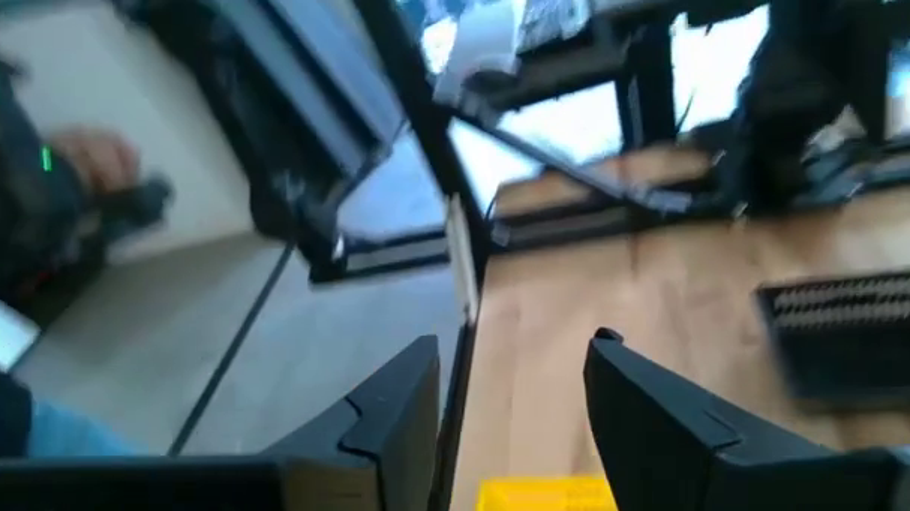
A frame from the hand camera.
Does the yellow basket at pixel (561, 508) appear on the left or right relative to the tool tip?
Right, no doubt.
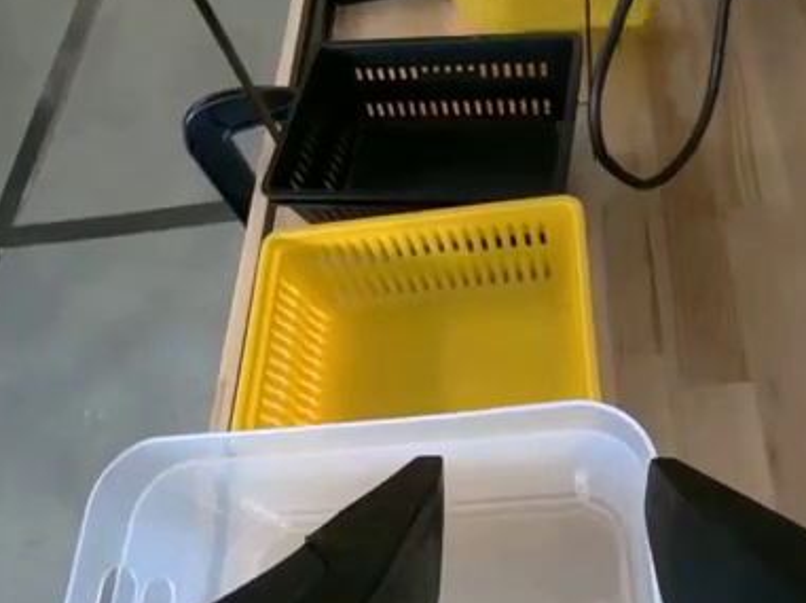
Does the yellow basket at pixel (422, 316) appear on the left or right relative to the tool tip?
Left, no doubt.
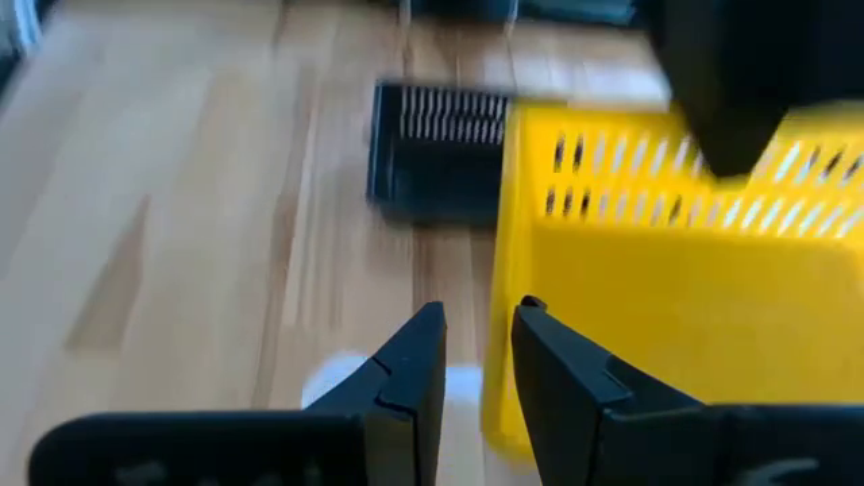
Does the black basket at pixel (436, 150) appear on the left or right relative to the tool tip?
Left, no doubt.
